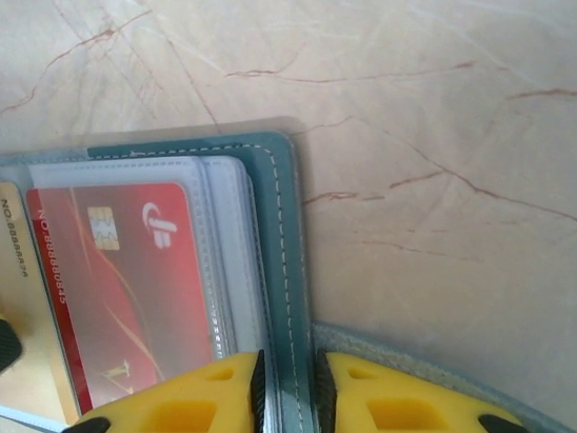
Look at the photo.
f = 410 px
Work out how far the surface at (167, 249) is from the surface at (39, 337). [centimeters] Round it. Answer in a sentence.
Answer:
They're about 7 cm apart.
Work out how far the surface at (8, 245) is from the surface at (384, 80). [centimeters] Round it. Answer in a sentence.
Answer:
They're about 12 cm apart.
Work out how far the surface at (357, 160) is from the surface at (422, 426). [centimeters] Round it. Answer in a sentence.
Answer:
They're about 5 cm apart.
